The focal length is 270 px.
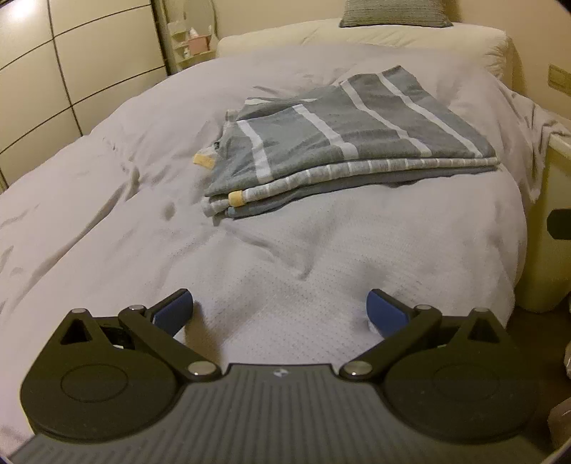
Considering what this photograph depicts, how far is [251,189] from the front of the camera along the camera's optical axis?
0.22m

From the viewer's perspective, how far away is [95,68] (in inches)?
51.79

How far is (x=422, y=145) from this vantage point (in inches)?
9.05

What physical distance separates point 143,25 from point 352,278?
2436 millimetres

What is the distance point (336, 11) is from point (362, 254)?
1249 millimetres

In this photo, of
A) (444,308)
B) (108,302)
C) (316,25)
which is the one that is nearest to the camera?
(444,308)

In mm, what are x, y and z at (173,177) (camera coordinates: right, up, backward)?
(-158, 82, -353)

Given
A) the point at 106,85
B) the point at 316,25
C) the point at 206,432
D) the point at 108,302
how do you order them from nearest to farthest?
the point at 206,432 → the point at 108,302 → the point at 316,25 → the point at 106,85

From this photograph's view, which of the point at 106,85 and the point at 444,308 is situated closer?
the point at 444,308

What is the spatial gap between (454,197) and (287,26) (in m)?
1.27

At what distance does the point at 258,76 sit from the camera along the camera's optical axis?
0.55 m

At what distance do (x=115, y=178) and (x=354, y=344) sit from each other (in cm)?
45.5

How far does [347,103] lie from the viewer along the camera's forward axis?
0.32m

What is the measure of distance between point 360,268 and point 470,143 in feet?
0.70

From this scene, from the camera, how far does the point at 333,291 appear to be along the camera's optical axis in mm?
156

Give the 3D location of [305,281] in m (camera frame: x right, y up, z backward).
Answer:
(0.013, -0.030, -0.168)

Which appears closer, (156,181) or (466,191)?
(466,191)

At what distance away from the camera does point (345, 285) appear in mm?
157

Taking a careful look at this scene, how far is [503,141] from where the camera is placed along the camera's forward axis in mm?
289

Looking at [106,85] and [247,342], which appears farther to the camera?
[106,85]

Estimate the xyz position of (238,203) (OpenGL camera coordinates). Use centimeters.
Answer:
(-3.9, 2.6, -22.4)

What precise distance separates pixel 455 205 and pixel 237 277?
182 millimetres

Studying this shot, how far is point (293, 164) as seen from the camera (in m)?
0.23
